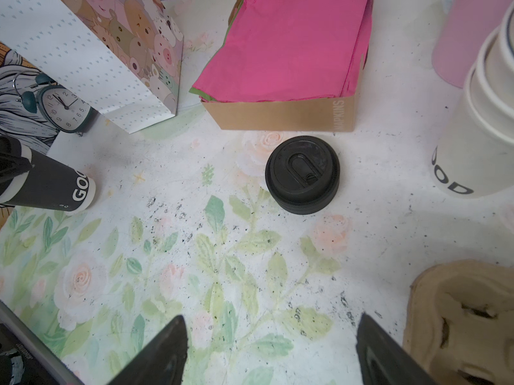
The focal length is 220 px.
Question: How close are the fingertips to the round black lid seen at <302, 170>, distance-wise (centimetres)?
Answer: around 17.9 centimetres

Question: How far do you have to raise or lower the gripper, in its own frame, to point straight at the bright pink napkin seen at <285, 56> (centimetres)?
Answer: 12.2 centimetres up

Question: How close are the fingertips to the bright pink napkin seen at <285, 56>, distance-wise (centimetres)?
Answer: around 31.8 centimetres

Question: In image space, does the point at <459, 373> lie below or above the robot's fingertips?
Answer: below

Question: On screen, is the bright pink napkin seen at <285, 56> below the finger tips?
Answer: no

